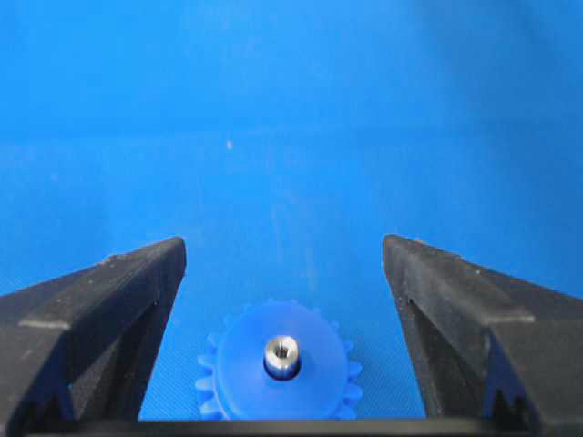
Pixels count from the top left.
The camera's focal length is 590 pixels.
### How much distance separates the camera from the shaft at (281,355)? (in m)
Approximately 0.204 metres.

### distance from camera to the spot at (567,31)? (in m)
Approximately 0.396 metres.

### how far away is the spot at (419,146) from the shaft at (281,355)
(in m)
Approximately 0.174 metres.

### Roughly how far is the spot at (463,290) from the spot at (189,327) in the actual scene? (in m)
Approximately 0.183 metres.

